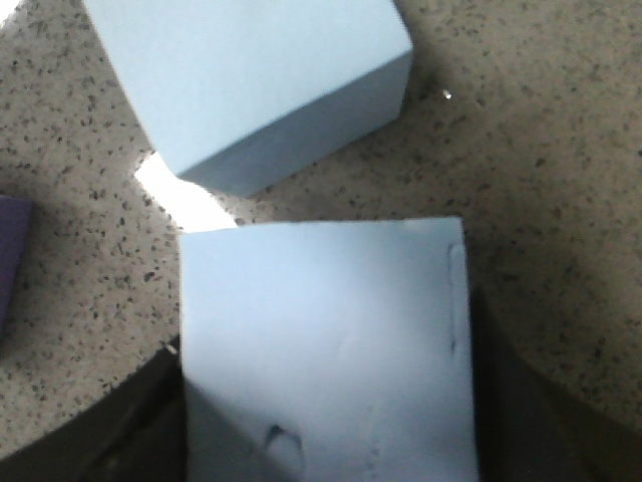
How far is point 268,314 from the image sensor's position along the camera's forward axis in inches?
4.04

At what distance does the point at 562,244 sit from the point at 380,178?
60mm

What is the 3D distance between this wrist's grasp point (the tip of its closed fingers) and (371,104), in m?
0.065

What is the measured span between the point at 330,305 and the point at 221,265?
0.025 meters

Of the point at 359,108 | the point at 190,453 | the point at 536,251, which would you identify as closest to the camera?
the point at 190,453

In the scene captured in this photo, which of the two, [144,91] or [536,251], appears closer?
[144,91]

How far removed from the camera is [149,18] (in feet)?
0.344

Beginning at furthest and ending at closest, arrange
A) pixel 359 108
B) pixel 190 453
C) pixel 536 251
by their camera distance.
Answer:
pixel 536 251 > pixel 359 108 > pixel 190 453

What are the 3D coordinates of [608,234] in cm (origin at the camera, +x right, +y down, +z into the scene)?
(8.9, 0.2, 15.3)

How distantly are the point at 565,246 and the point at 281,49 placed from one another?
0.108 meters

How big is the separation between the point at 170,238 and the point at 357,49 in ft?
0.315

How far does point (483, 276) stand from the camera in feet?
0.514

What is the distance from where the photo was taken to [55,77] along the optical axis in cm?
17.0

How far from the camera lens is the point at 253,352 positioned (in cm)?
10.2

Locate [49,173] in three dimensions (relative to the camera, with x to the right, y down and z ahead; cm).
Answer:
(-9.2, -1.9, 17.0)

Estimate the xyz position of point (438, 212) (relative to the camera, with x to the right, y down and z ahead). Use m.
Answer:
(0.039, -0.005, 0.158)

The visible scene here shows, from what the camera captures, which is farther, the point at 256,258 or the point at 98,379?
the point at 98,379

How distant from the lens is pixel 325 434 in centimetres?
9.9

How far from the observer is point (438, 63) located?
158mm

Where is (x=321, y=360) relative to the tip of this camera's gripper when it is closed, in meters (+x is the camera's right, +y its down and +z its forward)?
(-0.002, -0.005, -0.015)

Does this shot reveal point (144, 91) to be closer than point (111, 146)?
Yes

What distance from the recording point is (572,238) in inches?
6.07

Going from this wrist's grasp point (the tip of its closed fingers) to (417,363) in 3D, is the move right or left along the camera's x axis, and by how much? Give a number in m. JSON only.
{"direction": "right", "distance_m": 0.017}

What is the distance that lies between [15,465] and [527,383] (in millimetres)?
79

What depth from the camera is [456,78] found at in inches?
6.21

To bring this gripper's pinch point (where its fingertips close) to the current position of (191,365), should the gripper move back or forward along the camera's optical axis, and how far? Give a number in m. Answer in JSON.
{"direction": "back", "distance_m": 0.021}

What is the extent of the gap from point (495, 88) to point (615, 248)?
62 mm
